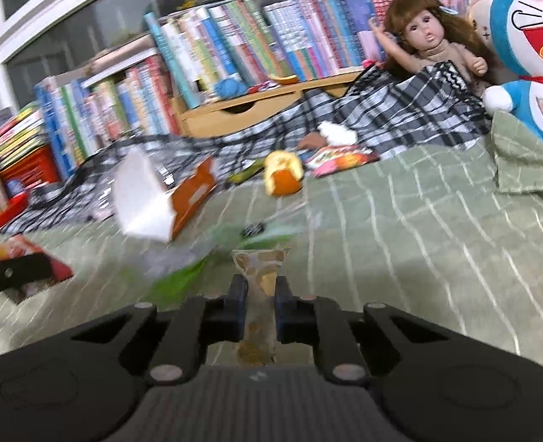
- Say the depth of pixel 214,133.
A. 2328 millimeters B. 1177 millimeters C. 595 millimeters D. 301 millimeters
- C.
- Which is the more distant of pixel 247,386 and pixel 360,65?
A. pixel 360,65 B. pixel 247,386
- A.
- camera to pixel 298,112 distance pls
A. 939 millimeters B. 1586 millimeters C. 556 millimeters
- C.
- Determine the distance from pixel 298,112 to pixel 214,133.
A. 169 millimeters B. 1274 millimeters C. 331 millimeters D. 649 millimeters
- A.
